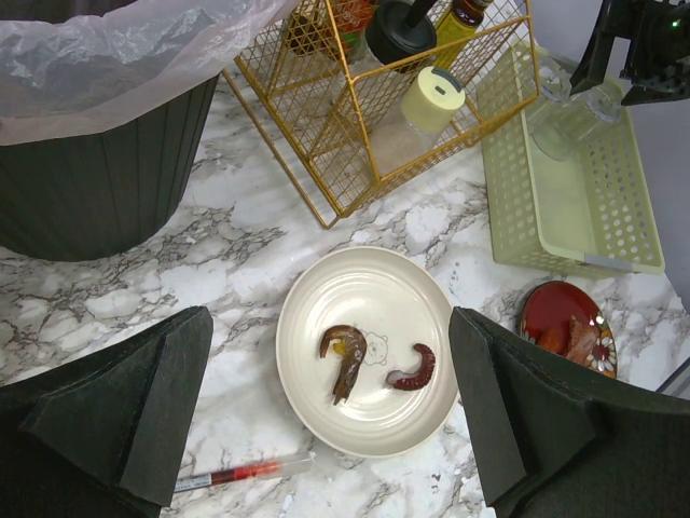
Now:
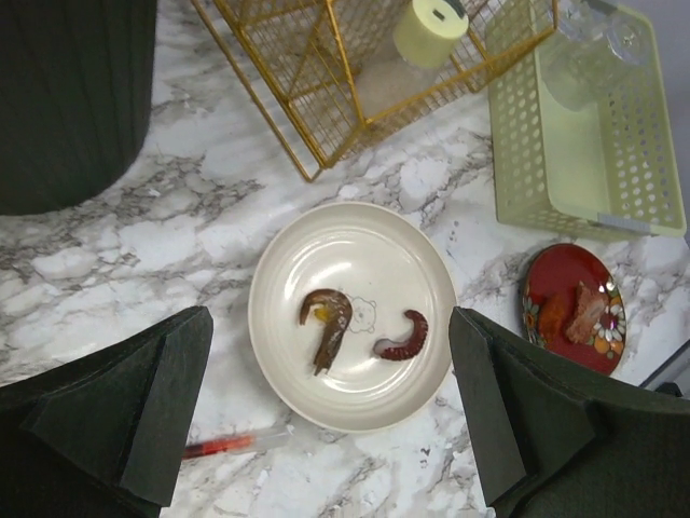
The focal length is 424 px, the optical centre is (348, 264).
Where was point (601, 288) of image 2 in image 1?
[591, 322]
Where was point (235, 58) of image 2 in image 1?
[260, 121]
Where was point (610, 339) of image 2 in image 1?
[603, 369]
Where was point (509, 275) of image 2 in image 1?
[507, 311]
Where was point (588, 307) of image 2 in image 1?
[580, 339]
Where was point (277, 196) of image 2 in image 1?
[298, 242]
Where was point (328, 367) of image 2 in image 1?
[346, 397]
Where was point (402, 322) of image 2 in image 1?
[412, 354]
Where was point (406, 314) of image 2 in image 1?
[415, 347]
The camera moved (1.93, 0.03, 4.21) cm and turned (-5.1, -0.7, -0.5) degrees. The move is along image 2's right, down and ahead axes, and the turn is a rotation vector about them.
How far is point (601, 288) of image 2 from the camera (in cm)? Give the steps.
Same point in image 1: (591, 322)
Lens distortion: small
With the camera's turn undone = (591, 322) rotated by (5.1, 0.7, 0.5) degrees = (595, 286)
Parallax in x = 595 − 601 = -6 px, too small to triangulate
Estimated depth ≈ 50.4 cm
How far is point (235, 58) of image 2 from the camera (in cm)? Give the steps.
Same point in image 1: (260, 121)
Lens distortion: small
With the camera's turn undone = (260, 121) rotated by (5.1, 0.7, 0.5) degrees = (264, 77)
Parallax in x = 264 − 235 = 29 px
Pixels from centre = 264 − 348 = -84 px
Depth = (focal length × move right − pixels from centre × move ahead) ÷ parallax = (424 × 1.93 − (-84) × 4.21) ÷ 29 = (818.32 − (-353.64)) ÷ 29 = 1171.96 ÷ 29 = 40.4 cm
